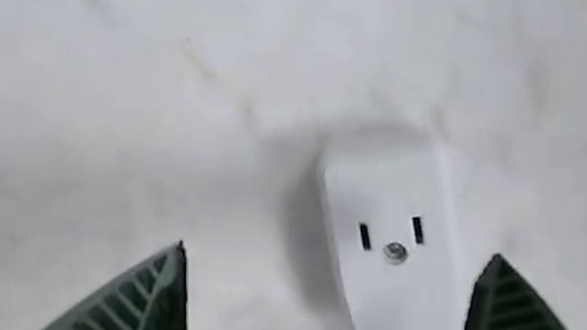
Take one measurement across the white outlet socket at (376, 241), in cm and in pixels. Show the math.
Physical size: about 2.7 cm
Edge pixels: (332, 248), (451, 230)
Size in the image = sqrt((451 - 332)^2 + (248 - 230)^2) = 120 px
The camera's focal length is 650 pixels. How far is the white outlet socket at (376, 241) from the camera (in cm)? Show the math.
Depth = focal length * physical size / size in the image = 650 * 2.7 / 120 = 14.6 cm
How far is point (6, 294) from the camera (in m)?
0.172
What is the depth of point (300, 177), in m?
0.157
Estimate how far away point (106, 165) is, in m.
0.160
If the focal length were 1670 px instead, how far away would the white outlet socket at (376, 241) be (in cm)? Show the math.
Depth = focal length * physical size / size in the image = 1670 * 2.7 / 120 = 37.6 cm
